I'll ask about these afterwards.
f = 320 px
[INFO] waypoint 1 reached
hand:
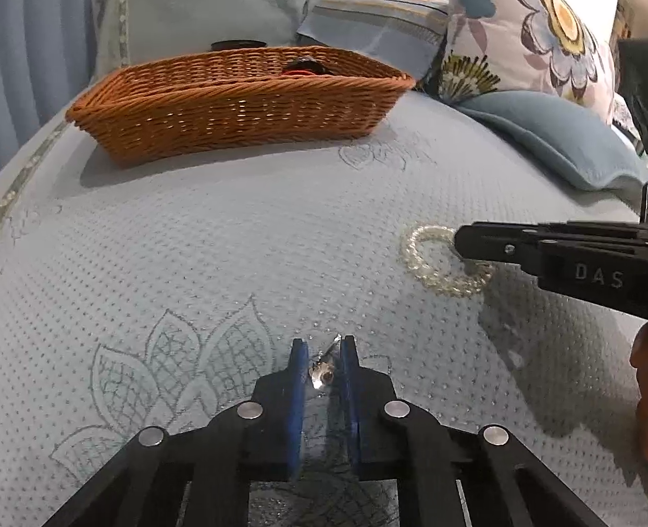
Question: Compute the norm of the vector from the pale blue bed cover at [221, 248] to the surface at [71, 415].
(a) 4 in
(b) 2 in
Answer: a

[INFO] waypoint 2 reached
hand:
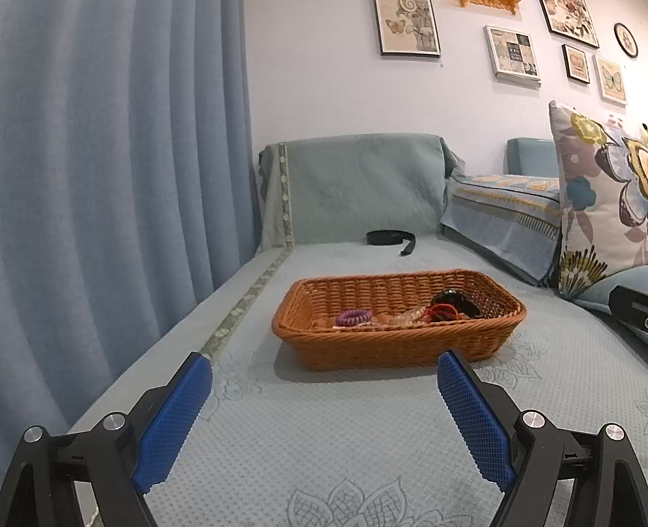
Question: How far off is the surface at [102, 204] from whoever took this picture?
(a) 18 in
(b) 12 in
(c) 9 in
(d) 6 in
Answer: a

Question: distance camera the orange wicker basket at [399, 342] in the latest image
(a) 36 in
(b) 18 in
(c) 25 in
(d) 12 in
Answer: d

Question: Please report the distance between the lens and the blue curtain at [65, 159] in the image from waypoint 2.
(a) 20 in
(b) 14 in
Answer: b

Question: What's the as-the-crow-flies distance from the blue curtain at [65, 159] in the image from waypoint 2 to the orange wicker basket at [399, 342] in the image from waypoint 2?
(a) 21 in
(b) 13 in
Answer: a

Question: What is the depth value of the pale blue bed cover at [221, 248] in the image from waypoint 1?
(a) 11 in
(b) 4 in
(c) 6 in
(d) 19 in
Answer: c

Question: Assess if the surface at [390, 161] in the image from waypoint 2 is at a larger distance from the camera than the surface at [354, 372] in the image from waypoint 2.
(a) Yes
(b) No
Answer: a

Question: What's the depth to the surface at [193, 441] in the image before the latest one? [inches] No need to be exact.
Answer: 3 in

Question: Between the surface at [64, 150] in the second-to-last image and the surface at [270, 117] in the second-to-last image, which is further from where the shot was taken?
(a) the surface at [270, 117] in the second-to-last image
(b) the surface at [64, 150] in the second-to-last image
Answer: b

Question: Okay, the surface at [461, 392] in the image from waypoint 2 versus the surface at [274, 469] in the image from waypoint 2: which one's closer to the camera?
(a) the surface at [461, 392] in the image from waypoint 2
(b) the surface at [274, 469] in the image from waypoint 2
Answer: a

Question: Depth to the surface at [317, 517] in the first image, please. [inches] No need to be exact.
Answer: 3 in

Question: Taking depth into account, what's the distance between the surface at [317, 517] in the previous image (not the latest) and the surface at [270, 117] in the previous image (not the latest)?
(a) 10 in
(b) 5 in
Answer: a

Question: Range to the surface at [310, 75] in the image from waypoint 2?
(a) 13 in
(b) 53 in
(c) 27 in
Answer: b

